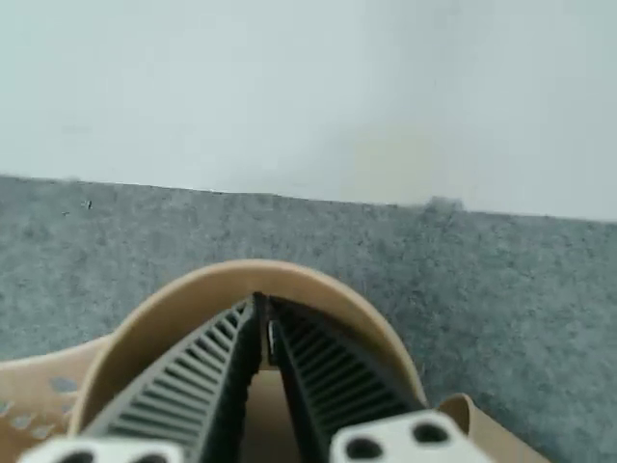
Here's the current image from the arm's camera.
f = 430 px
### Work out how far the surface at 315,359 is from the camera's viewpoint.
Seen from the camera, the surface at 315,359 lies at a depth of 9.8 centimeters.

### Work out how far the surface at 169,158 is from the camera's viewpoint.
Seen from the camera, the surface at 169,158 lies at a depth of 35.4 centimeters.

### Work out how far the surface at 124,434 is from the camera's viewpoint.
Seen from the camera, the surface at 124,434 lies at a depth of 7.7 centimeters.

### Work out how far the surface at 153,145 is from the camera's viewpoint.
Seen from the camera, the surface at 153,145 lies at a depth of 34.6 centimeters.

